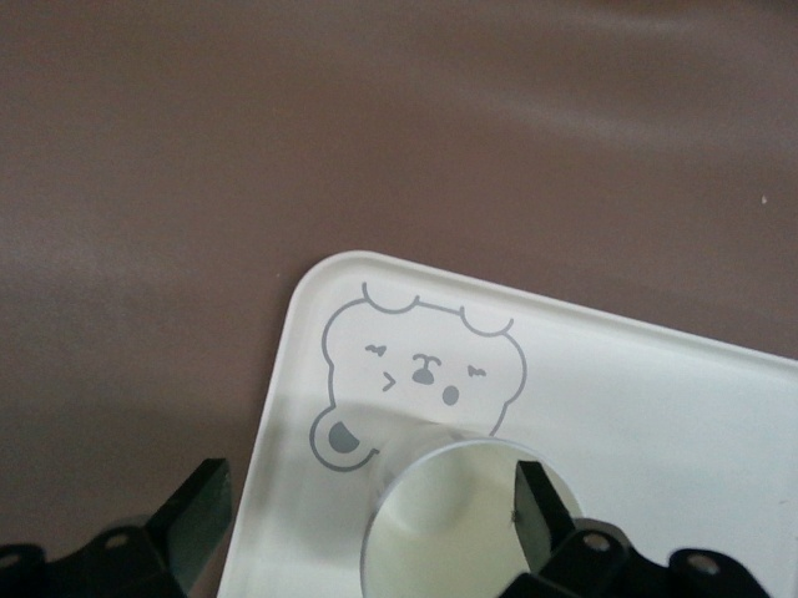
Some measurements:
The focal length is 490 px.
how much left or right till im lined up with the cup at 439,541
right 2.7 cm

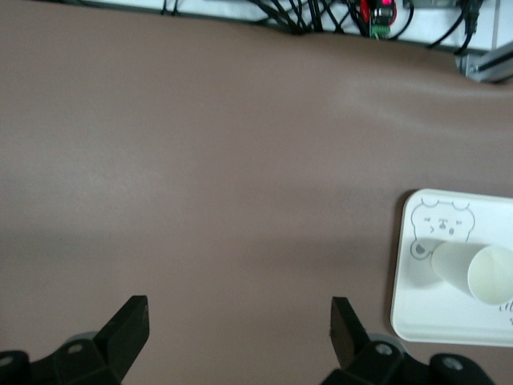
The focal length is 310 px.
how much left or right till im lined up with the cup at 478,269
right 27.7 cm

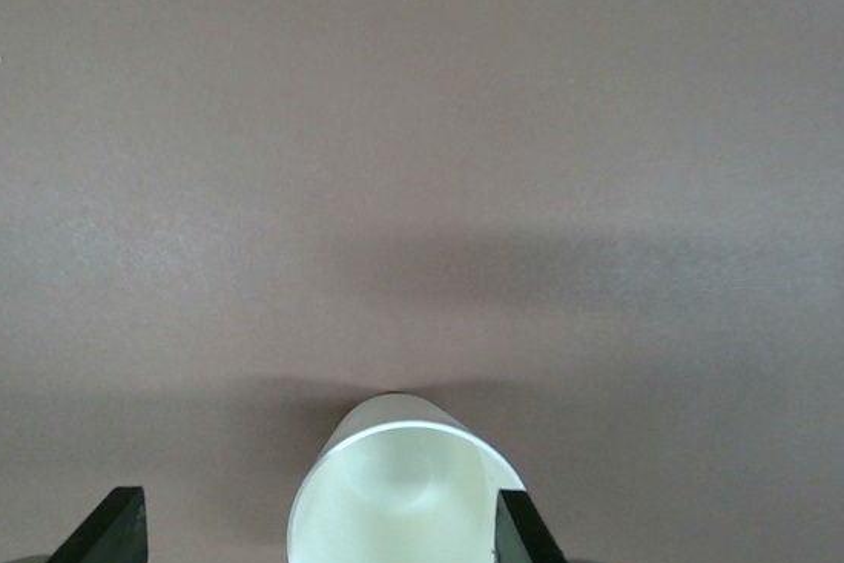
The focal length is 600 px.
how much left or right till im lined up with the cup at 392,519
right 2.5 cm

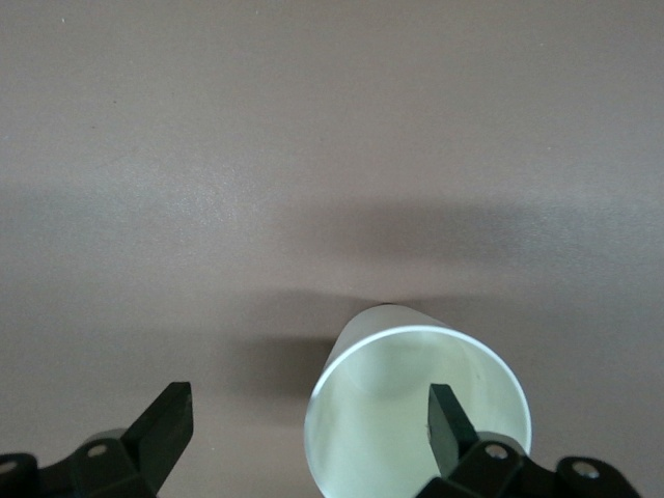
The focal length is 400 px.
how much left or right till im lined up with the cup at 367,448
right 2.5 cm

